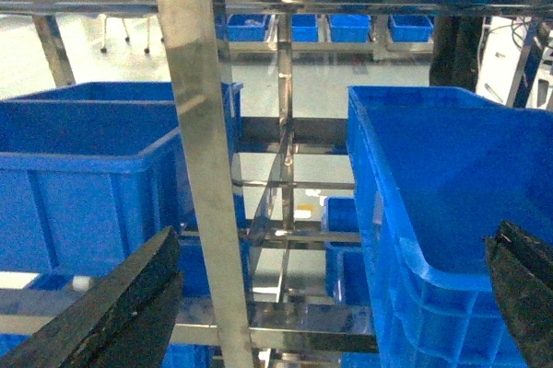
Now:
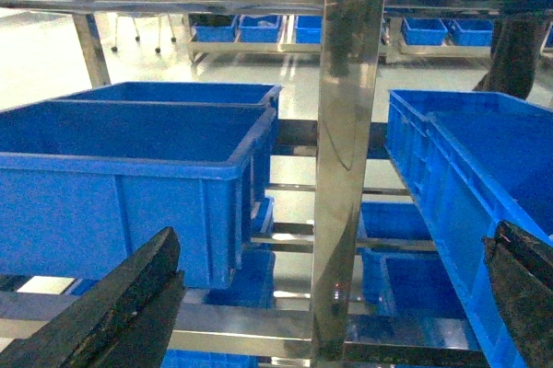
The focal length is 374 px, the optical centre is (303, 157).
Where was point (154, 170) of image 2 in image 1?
[62, 165]
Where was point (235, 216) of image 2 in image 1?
[150, 209]
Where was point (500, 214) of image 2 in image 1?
[385, 202]
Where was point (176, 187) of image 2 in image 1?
[87, 181]
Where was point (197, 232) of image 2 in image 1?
[112, 224]
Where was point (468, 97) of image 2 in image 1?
[427, 92]
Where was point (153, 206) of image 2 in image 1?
[67, 200]
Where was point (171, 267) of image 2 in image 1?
on the gripper
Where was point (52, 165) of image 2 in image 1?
out of view
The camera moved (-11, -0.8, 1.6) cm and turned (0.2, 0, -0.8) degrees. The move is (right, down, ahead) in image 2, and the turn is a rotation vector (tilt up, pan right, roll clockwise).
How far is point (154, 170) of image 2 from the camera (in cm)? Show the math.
In image 1: (62, 165)
Lens distortion: small
Without the rotation = (62, 165) rotated by (-0.2, 0, 0.8) degrees = (62, 163)
Disparity in x = 62 - 154 = -92 px
Pixels from centre = 62 - 303 = -241 px
Depth = (focal length * move right - pixels from centre * move ahead) / disparity = (374 * (-11) - (-241) * 1.6) / (-92) = (-4114 - (-385.6)) / (-92) = -3728.4 / (-92) = 40.5 cm
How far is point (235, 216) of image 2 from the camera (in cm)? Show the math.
In image 1: (150, 209)
Lens distortion: small
Without the rotation = (150, 209) rotated by (-0.2, 0, 0.8) degrees = (149, 208)
Disparity in x = 149 - 235 = -86 px
Pixels from centre = 149 - 303 = -154 px
Depth = (focal length * move right - pixels from centre * move ahead) / disparity = (374 * (-11) - (-154) * 1.6) / (-86) = (-4114 - (-246.4)) / (-86) = -3867.6 / (-86) = 45.0 cm
